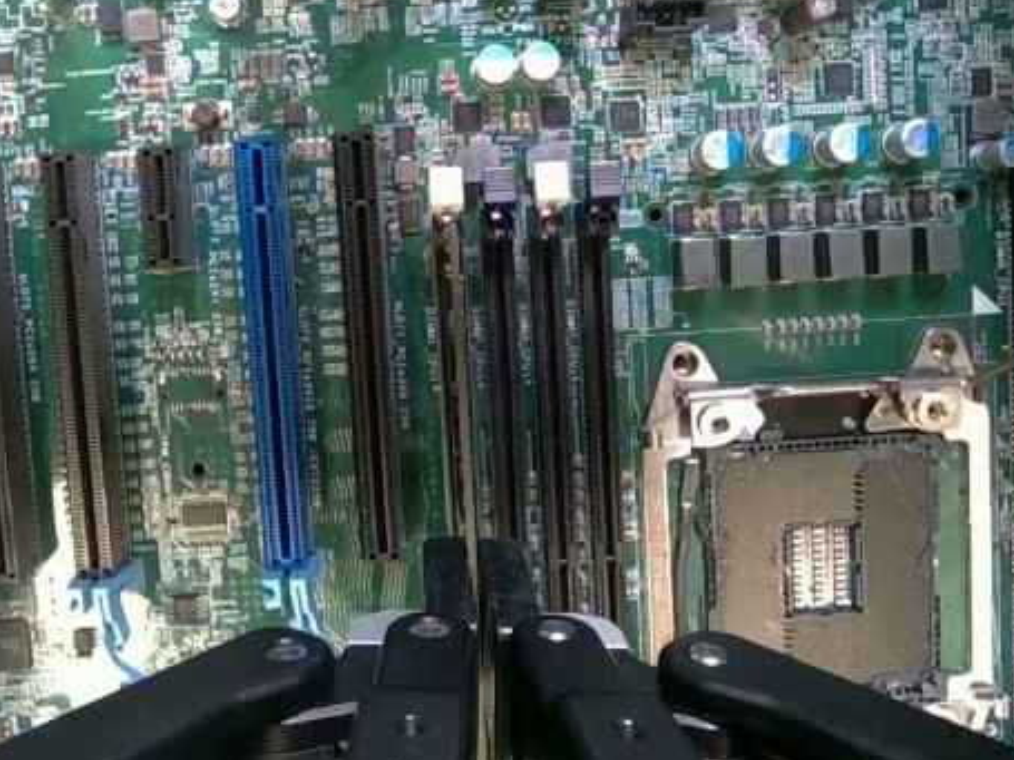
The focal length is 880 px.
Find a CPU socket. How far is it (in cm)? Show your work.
Pixel: (830, 556)
Edges: (645, 541), (992, 525)
Size in the image = √((992 - 645)² + (541 - 525)²) = 347 px
True size ≈ 7.7 cm
Distance from the camera = focal length · true size / size in the image = 880 · 7.7 / 347 = 19.5 cm
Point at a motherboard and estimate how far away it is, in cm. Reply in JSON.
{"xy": [186, 446], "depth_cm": 19.5}
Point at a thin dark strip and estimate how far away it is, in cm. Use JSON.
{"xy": [471, 498], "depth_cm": 19.2}
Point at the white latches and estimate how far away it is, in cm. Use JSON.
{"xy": [449, 186], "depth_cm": 17.3}
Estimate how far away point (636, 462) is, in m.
0.19
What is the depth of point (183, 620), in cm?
19.7
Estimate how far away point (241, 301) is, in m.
0.19
